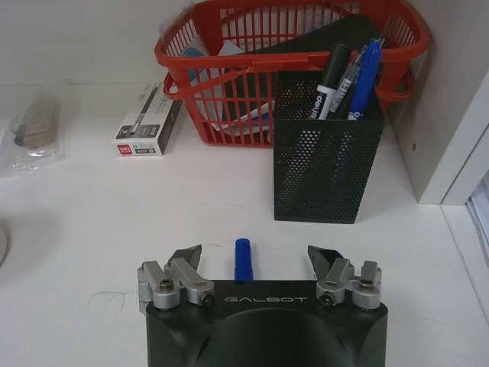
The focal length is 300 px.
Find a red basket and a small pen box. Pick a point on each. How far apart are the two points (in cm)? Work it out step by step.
Red basket: pixel (230, 76), depth ≈ 26.4 cm
Small pen box: pixel (150, 125), depth ≈ 36.5 cm
Gap across the image ≈ 10.4 cm
Depth gap = 36.5 - 26.4 = 10.1 cm
Total distance = √(gap across the image² + depth gap²) = √(10.4² + 10.1²) = 14.5 cm
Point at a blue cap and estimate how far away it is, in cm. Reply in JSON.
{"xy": [242, 258], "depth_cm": 23.5}
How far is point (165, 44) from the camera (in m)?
0.299
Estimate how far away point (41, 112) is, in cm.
42.7
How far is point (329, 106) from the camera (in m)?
0.232
